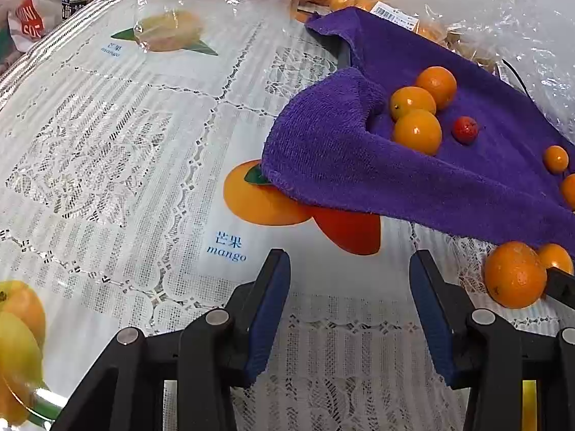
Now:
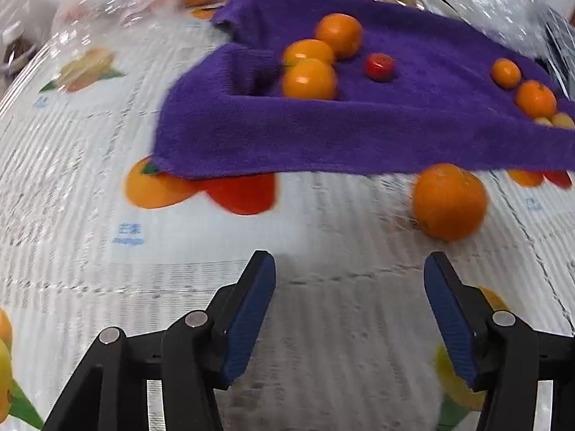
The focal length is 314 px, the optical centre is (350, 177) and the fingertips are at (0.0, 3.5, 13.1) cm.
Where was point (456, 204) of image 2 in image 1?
[526, 280]
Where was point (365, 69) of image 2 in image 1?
[453, 128]
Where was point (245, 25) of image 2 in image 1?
[357, 49]
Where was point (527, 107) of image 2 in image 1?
[570, 197]
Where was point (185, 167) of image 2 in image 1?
[300, 189]
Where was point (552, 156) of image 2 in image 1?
out of view
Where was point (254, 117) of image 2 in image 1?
[381, 160]
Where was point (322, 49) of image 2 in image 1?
[430, 102]
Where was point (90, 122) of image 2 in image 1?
[175, 95]
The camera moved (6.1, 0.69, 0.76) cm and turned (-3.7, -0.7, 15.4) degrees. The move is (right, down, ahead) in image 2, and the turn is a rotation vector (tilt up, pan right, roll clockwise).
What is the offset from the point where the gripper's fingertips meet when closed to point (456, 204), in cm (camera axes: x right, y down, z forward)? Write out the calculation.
In image 1: (526, 280)
Lens distortion: too large to triangulate
Estimated depth ≈ 14.3 cm
Right of the camera ≈ 5.1 cm
Down from the camera ≈ 1.3 cm
From the fingertips = (right, down, depth) - fingertips = (5.1, 1.3, 14.3) - (0.0, 3.5, 13.1) = (5.1, -2.2, 1.2) cm
If I closed now, would that point be between the fingertips? no
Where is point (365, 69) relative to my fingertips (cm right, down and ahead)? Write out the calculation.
In image 1: (453, 128)
Lens distortion: small
With the camera's turn undone = (453, 128) rotated by (3.7, 0.7, -15.4) degrees = (439, 80)
Parallax in x = 439 - 365 = 74 px
Pixels from centre = 439 - 350 = 89 px
Depth = (focal length · move right - pixels from centre · move ahead) / parallax = (314 · 6.1 - 89 · 0.76) / 74 = (1915.4 - 67.64) / 74 = 1847.76 / 74 = 25.0 cm
Right of the camera ≈ 1.3 cm
Down from the camera ≈ -8.9 cm
From the fingertips = (right, down, depth) - fingertips = (1.3, -8.9, 25.0) - (0.0, 3.5, 13.1) = (1.3, -12.4, 11.9) cm
If I closed now, would that point be between the fingertips? no
